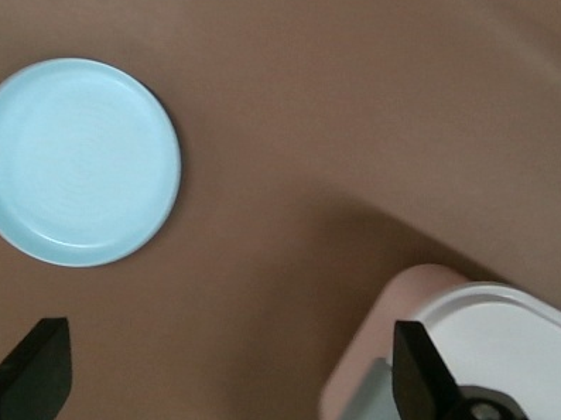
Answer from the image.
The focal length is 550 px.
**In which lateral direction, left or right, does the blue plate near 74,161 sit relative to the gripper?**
left

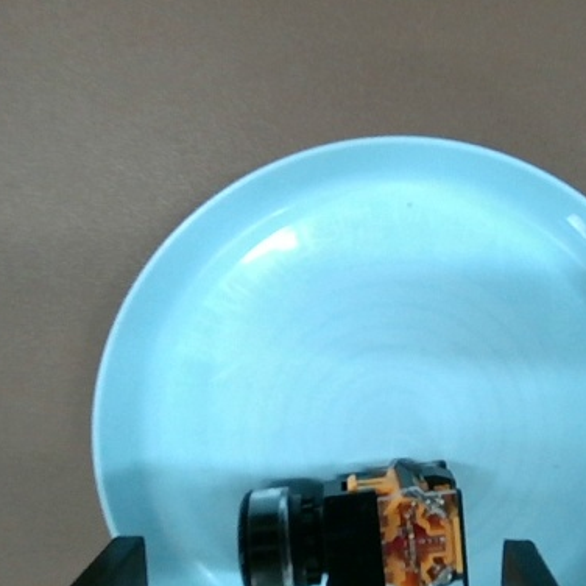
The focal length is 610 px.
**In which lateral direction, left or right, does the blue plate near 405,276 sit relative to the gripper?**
right

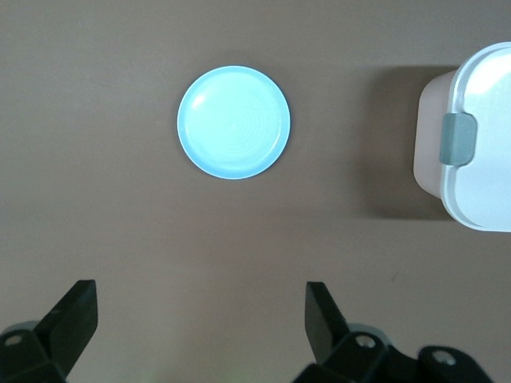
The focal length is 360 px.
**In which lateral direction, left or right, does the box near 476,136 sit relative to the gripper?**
right

